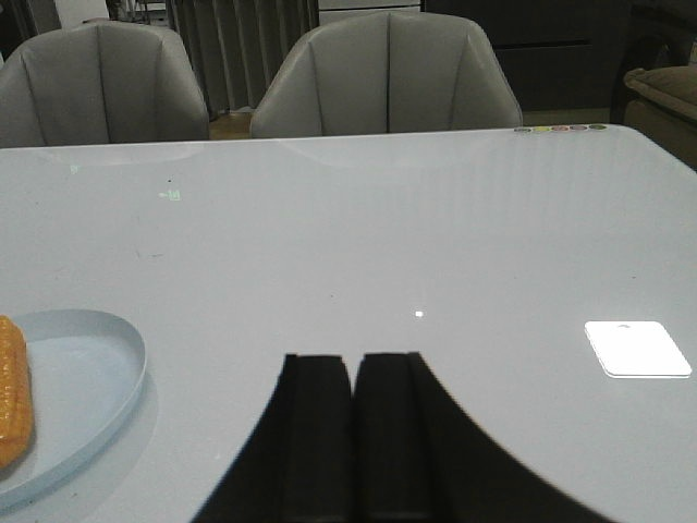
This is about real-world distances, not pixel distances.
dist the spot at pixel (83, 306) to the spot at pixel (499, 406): 355mm.
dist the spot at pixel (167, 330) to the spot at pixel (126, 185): 361mm.
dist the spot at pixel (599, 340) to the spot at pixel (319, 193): 372mm.
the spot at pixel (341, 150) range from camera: 800mm.
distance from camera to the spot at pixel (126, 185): 726mm.
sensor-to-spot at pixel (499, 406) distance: 342mm.
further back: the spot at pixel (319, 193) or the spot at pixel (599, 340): The spot at pixel (319, 193).
